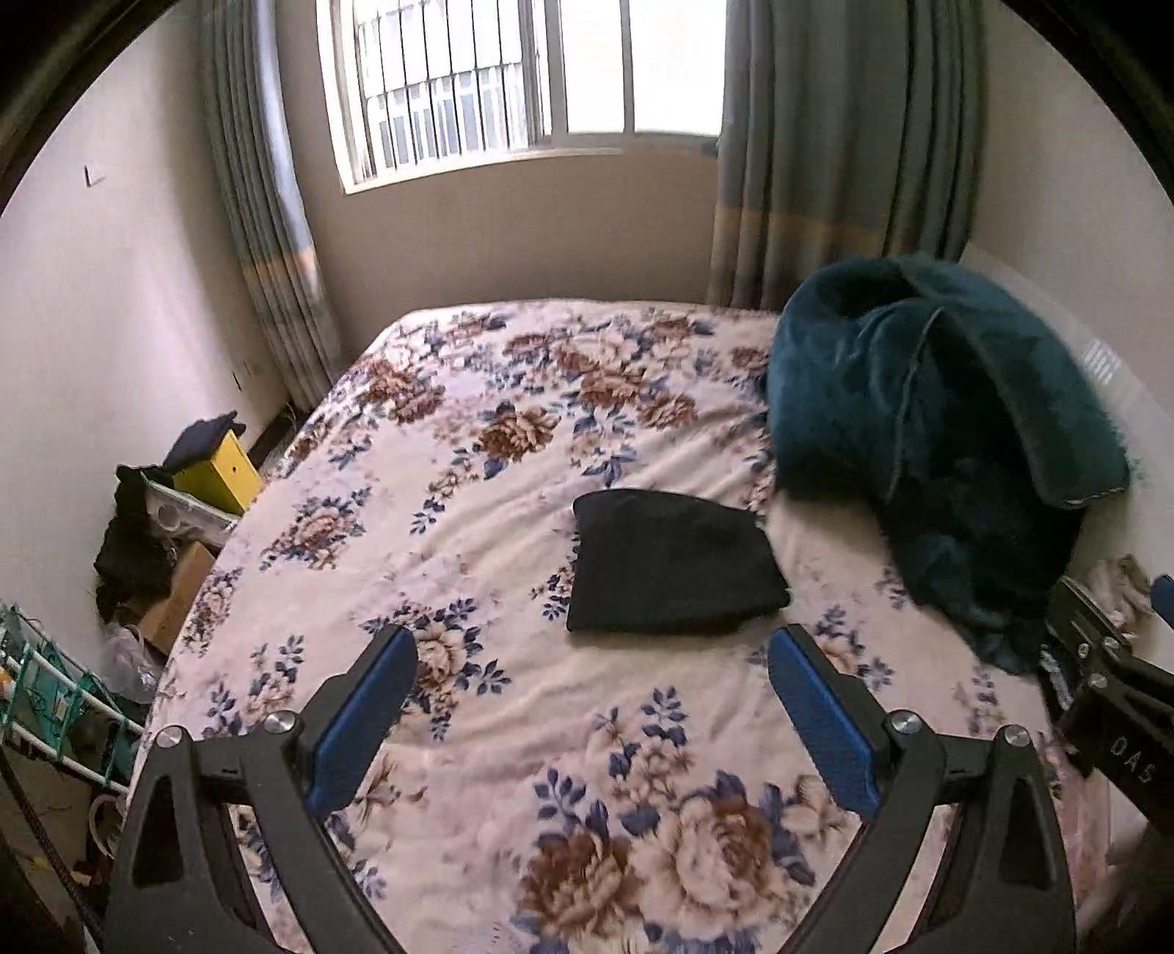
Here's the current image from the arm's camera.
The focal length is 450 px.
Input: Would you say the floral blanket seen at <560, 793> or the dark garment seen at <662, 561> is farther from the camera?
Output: the dark garment
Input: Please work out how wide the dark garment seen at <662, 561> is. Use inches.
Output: about 12.0 inches
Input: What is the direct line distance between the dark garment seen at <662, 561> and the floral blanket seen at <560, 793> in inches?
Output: about 14.1 inches
